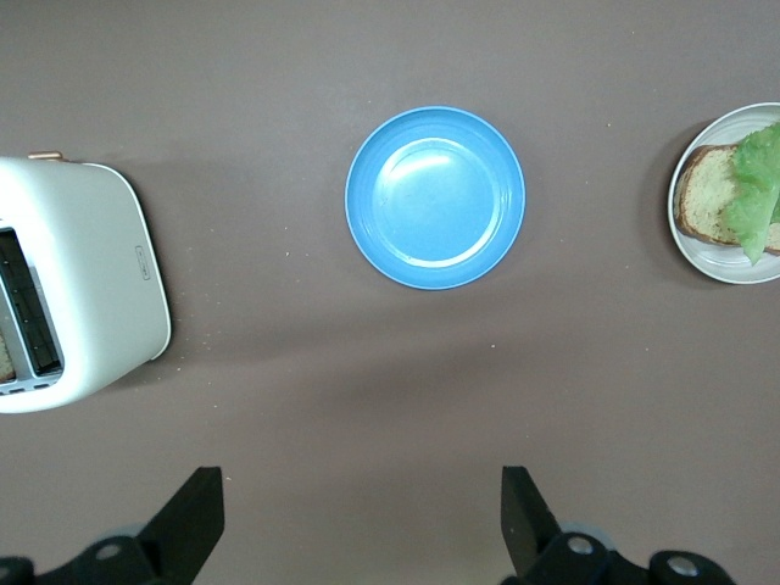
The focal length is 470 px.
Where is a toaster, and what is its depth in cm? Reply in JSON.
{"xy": [85, 316], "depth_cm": 41.2}
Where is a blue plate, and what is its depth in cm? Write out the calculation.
Location: (434, 182)
Opposite edges: (371, 262), (499, 134)
Size in pixels = √((499 − 371)² + (262 − 134)²) = 181 px
Physical size ≈ 19.8 cm
Distance = focal length × physical size / size in pixels = 470 × 19.8 / 181 = 51.4 cm
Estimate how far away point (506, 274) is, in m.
0.56
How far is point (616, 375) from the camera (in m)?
0.59
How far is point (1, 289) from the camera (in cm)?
40.0
